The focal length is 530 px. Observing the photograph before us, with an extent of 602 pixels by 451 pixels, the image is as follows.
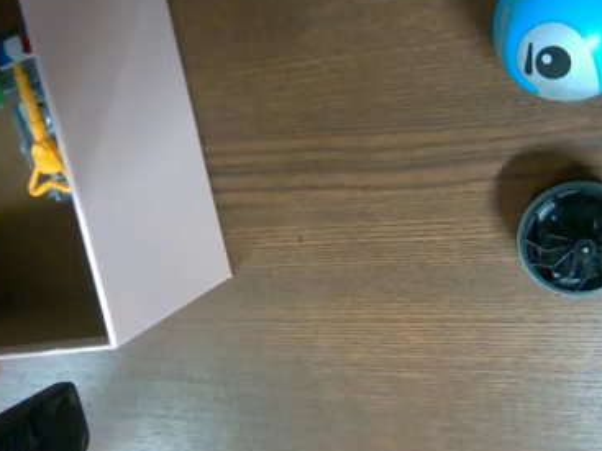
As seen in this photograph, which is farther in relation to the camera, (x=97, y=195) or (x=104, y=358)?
(x=104, y=358)

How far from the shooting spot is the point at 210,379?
1.105ft

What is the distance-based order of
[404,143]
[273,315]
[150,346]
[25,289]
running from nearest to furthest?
[404,143]
[273,315]
[150,346]
[25,289]

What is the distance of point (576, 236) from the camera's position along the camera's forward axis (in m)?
0.223

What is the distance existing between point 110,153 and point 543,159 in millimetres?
199

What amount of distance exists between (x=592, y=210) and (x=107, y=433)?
33.6 centimetres

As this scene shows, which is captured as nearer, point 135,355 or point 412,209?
point 412,209

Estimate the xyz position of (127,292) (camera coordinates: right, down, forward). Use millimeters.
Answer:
(-75, 29, 237)

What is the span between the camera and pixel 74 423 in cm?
9.8

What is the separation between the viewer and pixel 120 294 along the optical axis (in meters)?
0.233

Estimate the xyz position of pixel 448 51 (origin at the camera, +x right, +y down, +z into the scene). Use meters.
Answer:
(0.071, -0.084, 0.251)

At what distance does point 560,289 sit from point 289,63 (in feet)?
0.571

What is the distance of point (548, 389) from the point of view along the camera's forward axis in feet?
0.878

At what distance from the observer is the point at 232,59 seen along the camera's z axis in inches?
11.37

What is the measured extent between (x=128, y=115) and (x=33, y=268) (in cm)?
16.6

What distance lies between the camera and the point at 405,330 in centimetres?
28.7

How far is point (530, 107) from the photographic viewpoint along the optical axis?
243mm

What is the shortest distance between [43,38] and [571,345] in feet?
0.906

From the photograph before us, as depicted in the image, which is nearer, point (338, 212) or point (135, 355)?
point (338, 212)

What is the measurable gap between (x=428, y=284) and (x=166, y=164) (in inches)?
5.87

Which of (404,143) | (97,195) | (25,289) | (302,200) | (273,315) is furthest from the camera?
(25,289)

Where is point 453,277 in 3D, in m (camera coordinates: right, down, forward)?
(0.080, 0.027, 0.273)

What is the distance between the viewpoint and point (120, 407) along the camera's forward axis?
0.366m
